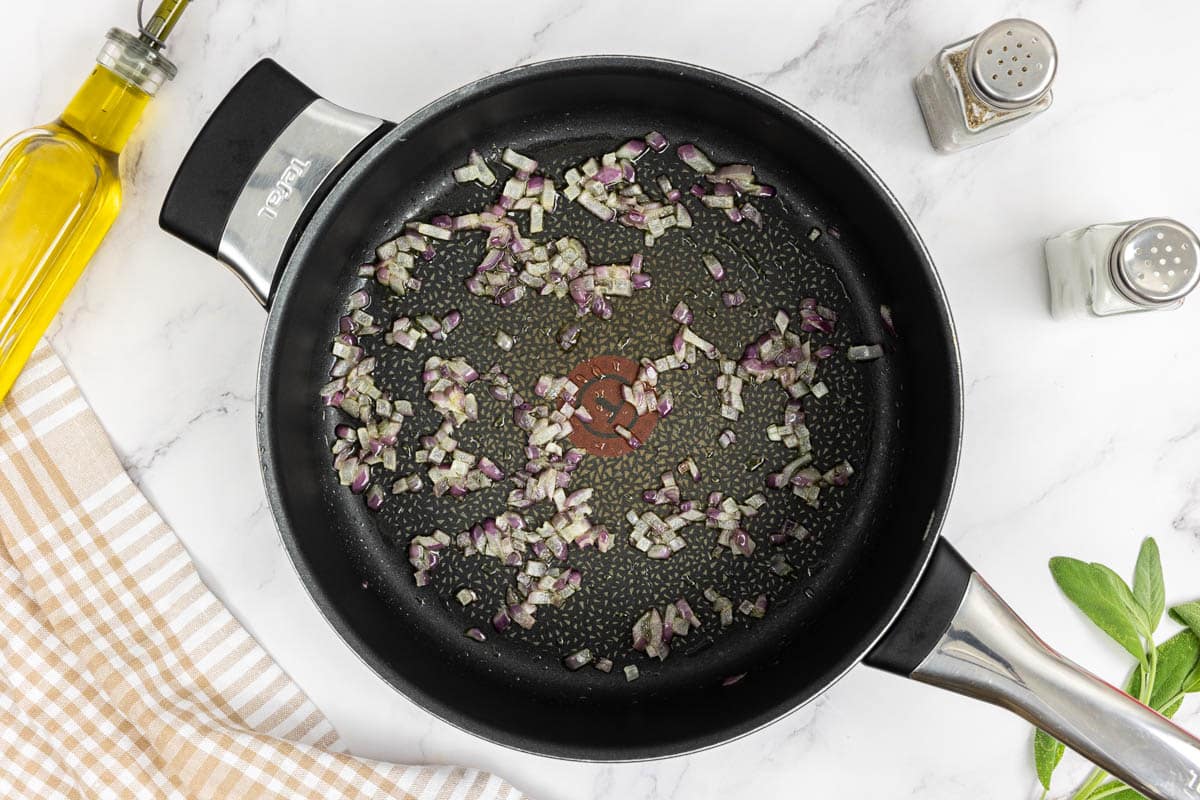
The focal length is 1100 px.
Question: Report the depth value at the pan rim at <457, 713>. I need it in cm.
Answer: 45.3

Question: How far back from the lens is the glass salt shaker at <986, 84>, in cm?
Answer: 42.7

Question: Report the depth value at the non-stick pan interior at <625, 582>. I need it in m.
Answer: 0.498

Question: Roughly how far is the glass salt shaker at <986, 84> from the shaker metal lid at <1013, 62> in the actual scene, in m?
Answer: 0.015

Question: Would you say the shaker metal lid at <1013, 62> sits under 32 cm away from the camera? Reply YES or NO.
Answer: NO.

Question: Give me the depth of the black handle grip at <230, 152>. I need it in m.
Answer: 0.426

